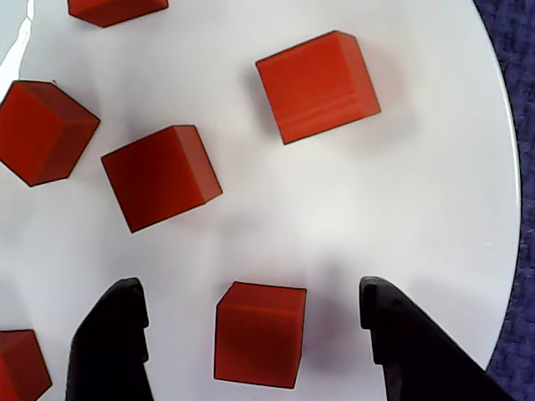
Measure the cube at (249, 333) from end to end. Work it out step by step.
True size ~ 2.3 cm
Opposite edges: (215, 330), (302, 339)
Size in the image = sqrt((302 - 215)**2 + (339 - 330)**2) = 87 px
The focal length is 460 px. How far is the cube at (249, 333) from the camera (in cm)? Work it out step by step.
Depth = focal length * true size / size in the image = 460 * 2.3 / 87 = 12.2 cm
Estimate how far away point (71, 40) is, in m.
0.12
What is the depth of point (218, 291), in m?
0.13
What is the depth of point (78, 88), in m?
0.12
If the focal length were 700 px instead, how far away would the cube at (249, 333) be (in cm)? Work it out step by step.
Depth = focal length * true size / size in the image = 700 * 2.3 / 87 = 18.5 cm
